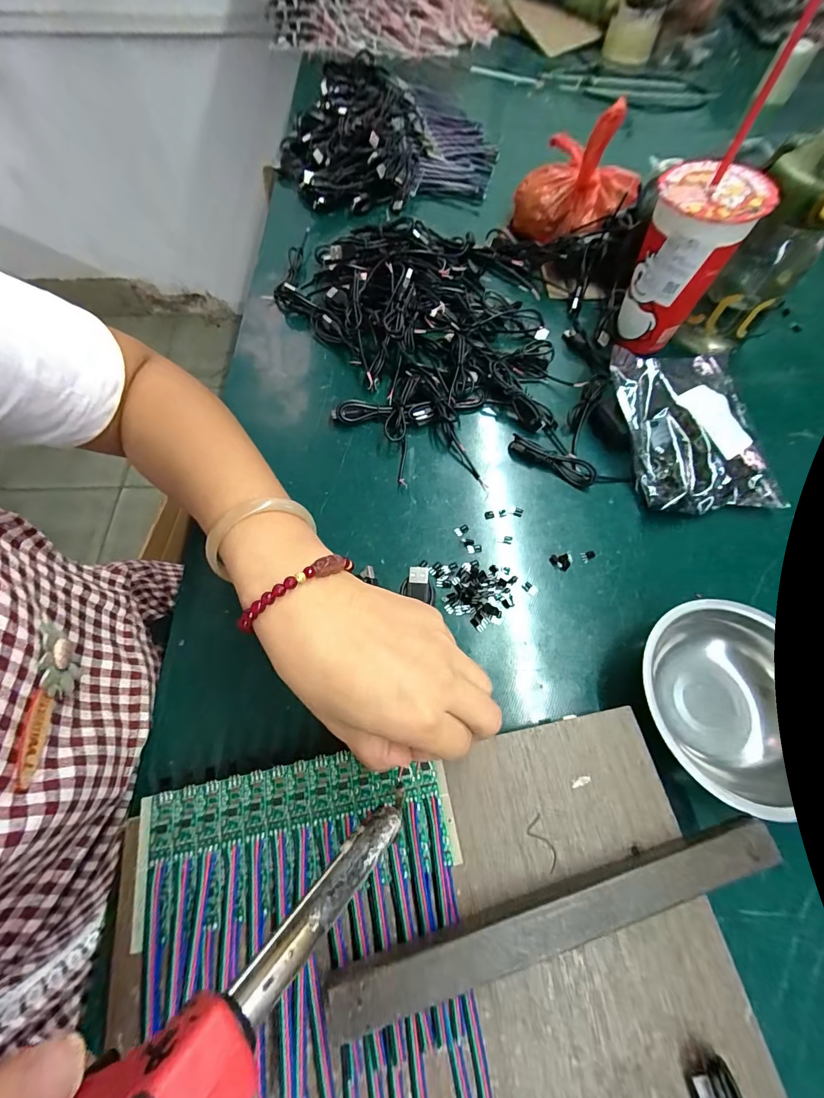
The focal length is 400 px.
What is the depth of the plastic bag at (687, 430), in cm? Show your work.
Endpoints: (613, 348), (785, 508)
True size ≈ 21.7 cm
Size in the image = √((785 − 613)² + (508 − 348)²) = 235 px
Depth = focal length × true size ÷ size in the image = 400 × 21.7 ÷ 235 = 36.9 cm
